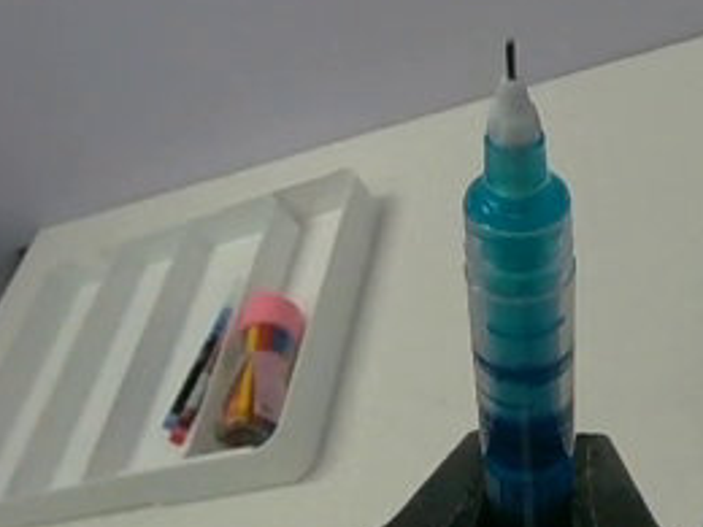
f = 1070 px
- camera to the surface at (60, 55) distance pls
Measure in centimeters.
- 99.0 cm.
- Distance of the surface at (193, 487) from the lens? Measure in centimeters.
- 75.6 cm.
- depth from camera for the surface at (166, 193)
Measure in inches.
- 43.2 in.
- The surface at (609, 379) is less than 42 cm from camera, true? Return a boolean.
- False
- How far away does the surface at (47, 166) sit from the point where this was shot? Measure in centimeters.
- 111.0 cm.
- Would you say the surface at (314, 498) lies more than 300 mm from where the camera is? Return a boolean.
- True
